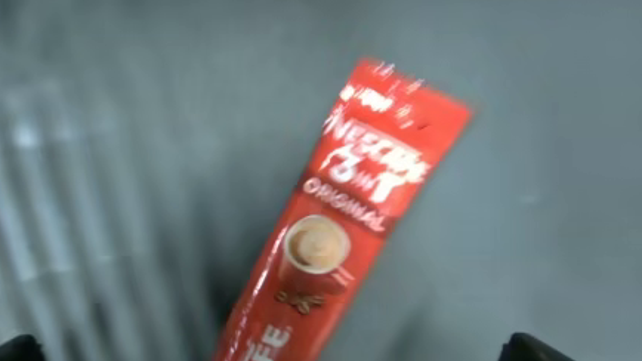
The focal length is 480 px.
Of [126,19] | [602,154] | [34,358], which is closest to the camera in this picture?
[34,358]

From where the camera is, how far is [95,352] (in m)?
0.140

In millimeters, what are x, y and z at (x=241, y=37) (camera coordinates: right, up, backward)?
(-23, 41, -136)

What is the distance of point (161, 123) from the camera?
0.446 ft

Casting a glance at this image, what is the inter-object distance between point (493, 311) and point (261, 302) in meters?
0.074

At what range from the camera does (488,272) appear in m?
0.153

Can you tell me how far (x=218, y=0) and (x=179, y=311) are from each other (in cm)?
9.2

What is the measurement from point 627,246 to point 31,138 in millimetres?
184

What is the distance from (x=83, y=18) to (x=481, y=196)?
12.7 centimetres

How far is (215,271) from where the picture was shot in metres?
0.142

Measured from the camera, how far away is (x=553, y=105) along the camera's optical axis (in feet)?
0.491

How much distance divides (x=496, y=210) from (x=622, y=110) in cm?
4.8

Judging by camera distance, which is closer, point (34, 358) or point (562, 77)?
point (34, 358)

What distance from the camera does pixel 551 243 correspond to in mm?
154

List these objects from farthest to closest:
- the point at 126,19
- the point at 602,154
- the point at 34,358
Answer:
the point at 602,154 → the point at 126,19 → the point at 34,358

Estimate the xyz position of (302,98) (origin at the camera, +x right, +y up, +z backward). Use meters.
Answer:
(-0.006, 0.024, -0.140)

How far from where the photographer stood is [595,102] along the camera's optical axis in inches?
5.95

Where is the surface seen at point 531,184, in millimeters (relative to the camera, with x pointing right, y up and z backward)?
(63, -1, -151)

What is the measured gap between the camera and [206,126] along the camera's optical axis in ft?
0.451

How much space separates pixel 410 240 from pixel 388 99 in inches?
1.68

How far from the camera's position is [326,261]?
0.138 m

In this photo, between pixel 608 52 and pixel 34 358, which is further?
pixel 608 52

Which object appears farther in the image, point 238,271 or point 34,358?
point 238,271
